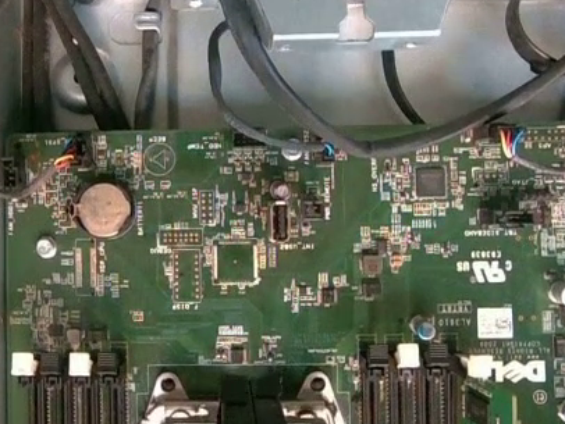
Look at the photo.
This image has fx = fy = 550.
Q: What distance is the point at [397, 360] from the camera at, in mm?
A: The point at [397, 360] sits about 200 millimeters away.
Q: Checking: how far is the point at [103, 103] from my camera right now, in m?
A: Maybe 0.214 meters.
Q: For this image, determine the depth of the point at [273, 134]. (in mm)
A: That's 209 millimeters.
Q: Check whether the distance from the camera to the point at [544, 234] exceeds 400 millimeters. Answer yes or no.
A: No
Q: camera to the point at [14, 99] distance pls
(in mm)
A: Depth: 208 millimeters.
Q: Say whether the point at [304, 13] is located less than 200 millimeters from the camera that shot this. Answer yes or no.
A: Yes
